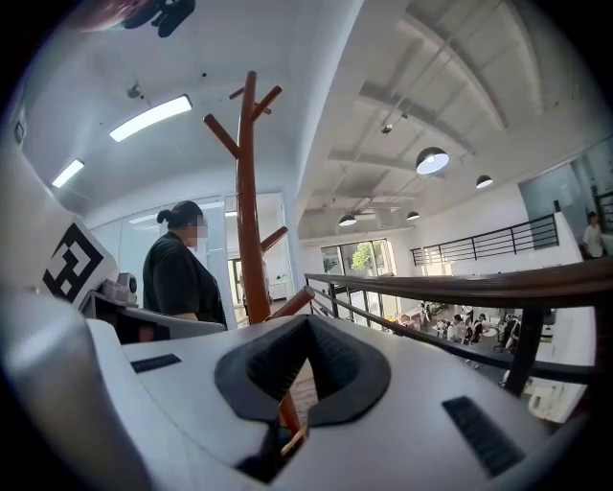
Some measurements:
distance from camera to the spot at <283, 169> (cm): 226
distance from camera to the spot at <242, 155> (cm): 23
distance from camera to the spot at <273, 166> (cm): 223
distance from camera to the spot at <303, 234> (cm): 482
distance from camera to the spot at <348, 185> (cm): 404
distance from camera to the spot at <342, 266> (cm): 530
